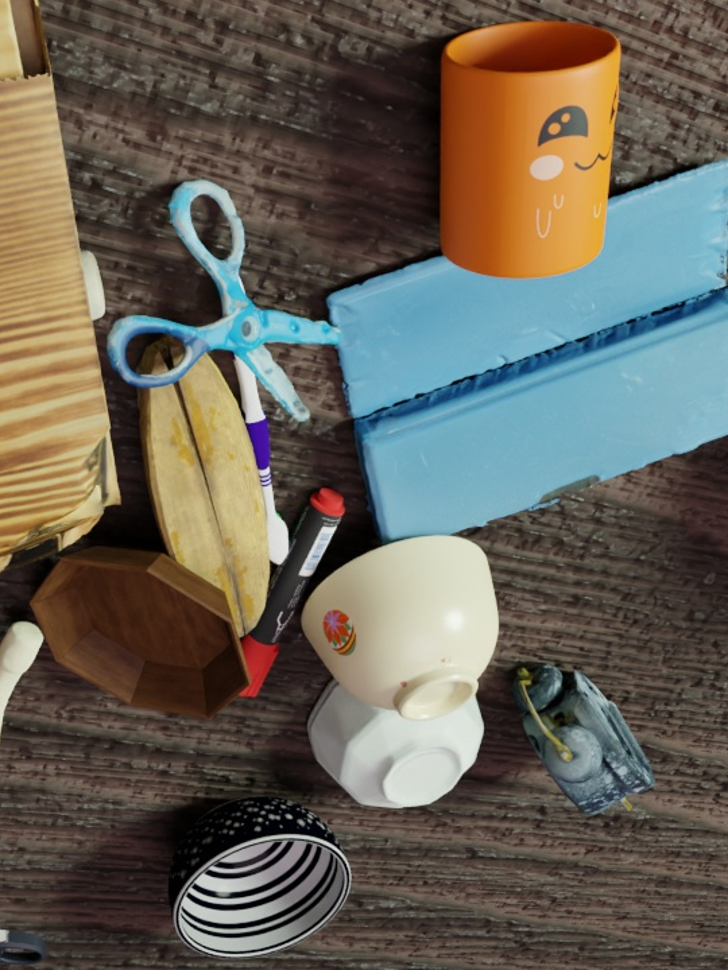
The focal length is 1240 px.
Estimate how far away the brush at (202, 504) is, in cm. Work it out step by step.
Edge pixels: (173, 338), (240, 634)
Real size across the view: about 16.4 cm
Apparent size = sqrt((240 - 173)^2 + (634 - 338)^2) = 303 px
Distance = focal length * real size / apparent size = 1240 * 16.4 / 303 = 67.1 cm
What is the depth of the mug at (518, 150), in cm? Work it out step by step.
Edge pixels: (530, 20), (530, 278)
Real size across the view: about 12.2 cm
Apparent size = 278 - 20 = 258 px
Distance = focal length * real size / apparent size = 1240 * 12.2 / 258 = 58.6 cm
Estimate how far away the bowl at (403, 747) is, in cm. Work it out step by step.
Edge pixels: (309, 737), (483, 737)
Real size across the view: about 11.4 cm
Apparent size = 483 - 309 = 174 px
Distance = focal length * real size / apparent size = 1240 * 11.4 / 174 = 81.2 cm
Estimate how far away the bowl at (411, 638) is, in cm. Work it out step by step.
Edge pixels: (301, 627), (498, 627)
Real size across the view: about 11.5 cm
Apparent size = 498 - 301 = 197 px
Distance = focal length * real size / apparent size = 1240 * 11.5 / 197 = 72.4 cm
